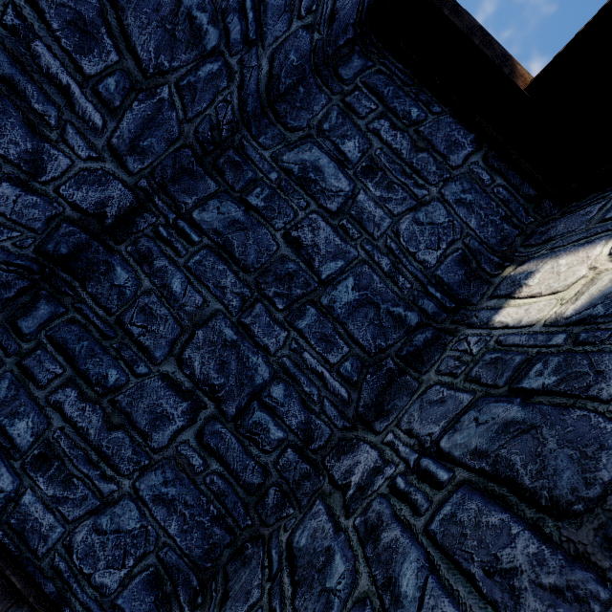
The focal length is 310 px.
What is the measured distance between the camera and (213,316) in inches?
112

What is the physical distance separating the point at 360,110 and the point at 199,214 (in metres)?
2.06

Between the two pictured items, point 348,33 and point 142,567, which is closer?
point 142,567

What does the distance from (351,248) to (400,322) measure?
2.89ft

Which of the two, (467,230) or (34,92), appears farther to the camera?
(467,230)

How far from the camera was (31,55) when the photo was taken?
5.06 feet

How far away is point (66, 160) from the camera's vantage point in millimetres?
2090

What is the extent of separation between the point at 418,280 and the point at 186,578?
3300 millimetres

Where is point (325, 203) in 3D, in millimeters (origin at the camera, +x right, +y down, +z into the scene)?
(199, -1046, 3113)

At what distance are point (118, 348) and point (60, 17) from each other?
2215mm

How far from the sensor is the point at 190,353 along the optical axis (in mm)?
2770

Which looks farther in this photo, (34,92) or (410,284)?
(410,284)

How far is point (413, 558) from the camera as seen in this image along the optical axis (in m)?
1.32

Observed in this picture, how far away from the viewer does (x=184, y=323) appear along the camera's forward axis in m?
2.80

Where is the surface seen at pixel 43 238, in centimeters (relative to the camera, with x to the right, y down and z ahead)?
(-210, -54, 245)

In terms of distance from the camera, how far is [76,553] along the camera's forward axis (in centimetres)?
246

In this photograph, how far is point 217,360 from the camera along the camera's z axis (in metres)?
2.78

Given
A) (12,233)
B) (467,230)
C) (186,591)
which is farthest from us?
(467,230)

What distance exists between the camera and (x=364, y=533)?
5.48ft

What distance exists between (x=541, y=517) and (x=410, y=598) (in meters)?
0.59

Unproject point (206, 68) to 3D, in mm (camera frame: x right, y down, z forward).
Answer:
(-764, -1817, 2340)

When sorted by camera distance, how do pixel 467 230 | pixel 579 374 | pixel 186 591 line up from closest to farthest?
pixel 579 374 → pixel 186 591 → pixel 467 230

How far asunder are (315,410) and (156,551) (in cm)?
171
